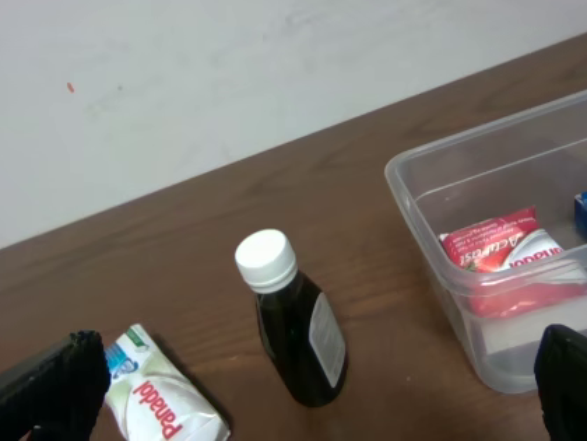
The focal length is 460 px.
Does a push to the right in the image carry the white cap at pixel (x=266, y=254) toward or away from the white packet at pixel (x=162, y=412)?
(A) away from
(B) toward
A
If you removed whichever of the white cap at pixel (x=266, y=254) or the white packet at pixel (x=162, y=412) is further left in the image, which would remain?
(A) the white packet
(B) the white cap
B
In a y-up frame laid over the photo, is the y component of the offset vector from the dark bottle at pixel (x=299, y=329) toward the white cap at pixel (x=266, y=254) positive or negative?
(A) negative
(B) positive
B
